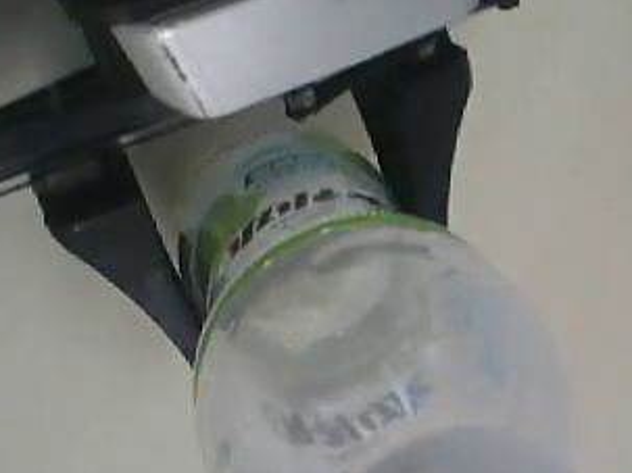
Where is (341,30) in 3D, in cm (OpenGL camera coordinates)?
(0.5, 3.9, -19.9)

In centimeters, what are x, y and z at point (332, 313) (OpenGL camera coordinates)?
(0.3, -1.3, -16.8)

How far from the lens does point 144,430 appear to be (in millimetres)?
324

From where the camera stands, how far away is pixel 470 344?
158mm

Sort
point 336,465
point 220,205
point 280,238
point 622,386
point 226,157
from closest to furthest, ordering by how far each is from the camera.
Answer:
1. point 336,465
2. point 280,238
3. point 220,205
4. point 226,157
5. point 622,386

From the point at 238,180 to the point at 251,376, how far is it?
9.9cm

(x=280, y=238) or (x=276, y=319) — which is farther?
(x=280, y=238)

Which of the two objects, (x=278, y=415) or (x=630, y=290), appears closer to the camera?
(x=278, y=415)

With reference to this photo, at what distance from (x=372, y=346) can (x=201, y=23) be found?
6.9cm

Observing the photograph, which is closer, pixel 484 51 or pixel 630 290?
pixel 484 51

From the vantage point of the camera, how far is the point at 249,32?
192 mm

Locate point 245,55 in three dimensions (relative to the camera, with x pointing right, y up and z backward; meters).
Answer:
(-0.013, 0.034, -0.194)

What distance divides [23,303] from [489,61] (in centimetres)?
18.5

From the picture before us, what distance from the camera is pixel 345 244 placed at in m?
0.182

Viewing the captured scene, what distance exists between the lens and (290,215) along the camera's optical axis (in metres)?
0.213

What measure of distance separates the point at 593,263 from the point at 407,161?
0.479 feet

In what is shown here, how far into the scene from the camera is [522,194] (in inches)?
15.22

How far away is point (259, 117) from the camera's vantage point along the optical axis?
0.335m

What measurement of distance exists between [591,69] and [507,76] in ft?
0.131

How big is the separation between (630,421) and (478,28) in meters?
0.171

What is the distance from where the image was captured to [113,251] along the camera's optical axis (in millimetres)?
268

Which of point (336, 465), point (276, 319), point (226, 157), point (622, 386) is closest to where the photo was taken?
point (336, 465)

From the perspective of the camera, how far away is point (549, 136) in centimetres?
39.1
